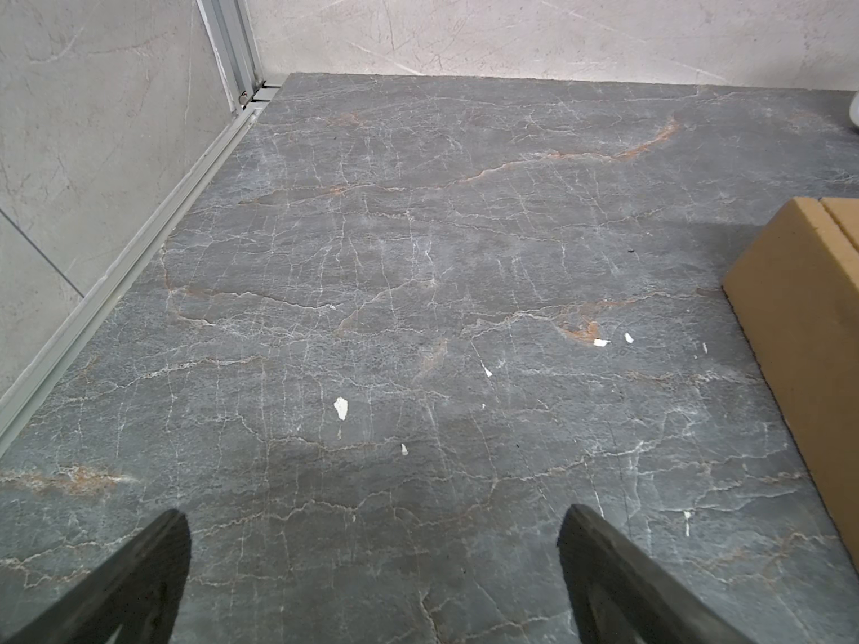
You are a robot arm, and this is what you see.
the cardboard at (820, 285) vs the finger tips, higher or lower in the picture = higher
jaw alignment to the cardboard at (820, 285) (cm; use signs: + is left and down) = [-18, -3]
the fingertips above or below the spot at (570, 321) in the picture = below
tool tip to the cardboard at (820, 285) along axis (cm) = 8
